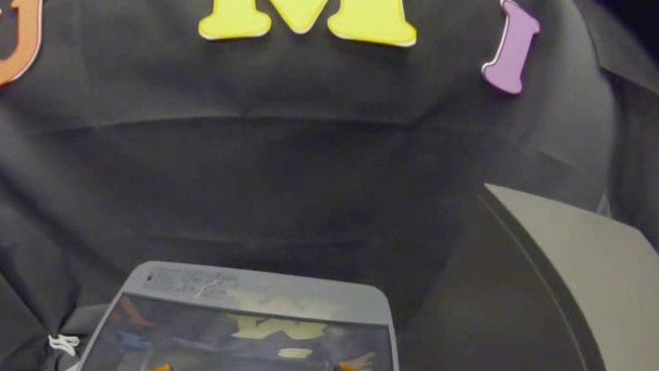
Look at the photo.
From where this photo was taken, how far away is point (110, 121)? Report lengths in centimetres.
~27.8 centimetres
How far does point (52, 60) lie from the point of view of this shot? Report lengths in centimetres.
~21.4 centimetres
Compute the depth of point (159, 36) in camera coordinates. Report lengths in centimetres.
~24.0 centimetres
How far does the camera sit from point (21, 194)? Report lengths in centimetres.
~28.9 centimetres
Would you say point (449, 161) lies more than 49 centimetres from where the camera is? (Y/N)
N
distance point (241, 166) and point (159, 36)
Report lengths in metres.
~0.193 metres
